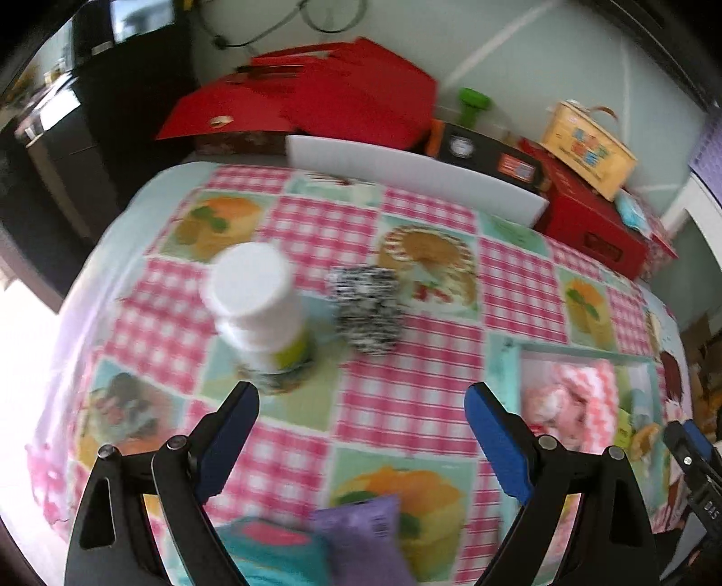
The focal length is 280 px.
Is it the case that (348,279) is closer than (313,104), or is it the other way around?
(348,279)

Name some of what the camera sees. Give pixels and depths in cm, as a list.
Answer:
- white tray wall (419, 180): 36.1 cm
- white-capped bottle (257, 307): 13.1 cm
- black-and-white patterned scrunchie (367, 311): 20.8 cm
- purple pouch (361, 536): 14.6 cm

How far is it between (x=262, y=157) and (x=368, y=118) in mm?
287

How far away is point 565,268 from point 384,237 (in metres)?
0.26

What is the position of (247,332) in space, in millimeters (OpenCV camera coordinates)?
(-62, 13, 145)

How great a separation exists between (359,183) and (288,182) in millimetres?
92

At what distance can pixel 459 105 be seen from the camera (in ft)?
1.55

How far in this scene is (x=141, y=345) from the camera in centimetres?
20.1

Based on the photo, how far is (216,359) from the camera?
0.21 m

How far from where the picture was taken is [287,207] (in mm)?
299

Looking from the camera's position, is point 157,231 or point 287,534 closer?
point 287,534

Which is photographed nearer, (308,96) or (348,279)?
(348,279)

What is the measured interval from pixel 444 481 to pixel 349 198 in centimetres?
31.0

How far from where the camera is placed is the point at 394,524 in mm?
150

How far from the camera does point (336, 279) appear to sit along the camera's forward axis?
237 mm

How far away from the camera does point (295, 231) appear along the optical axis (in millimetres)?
284

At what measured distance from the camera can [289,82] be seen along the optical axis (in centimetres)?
36.5

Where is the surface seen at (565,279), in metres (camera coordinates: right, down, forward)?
(0.276, -0.041, 0.297)
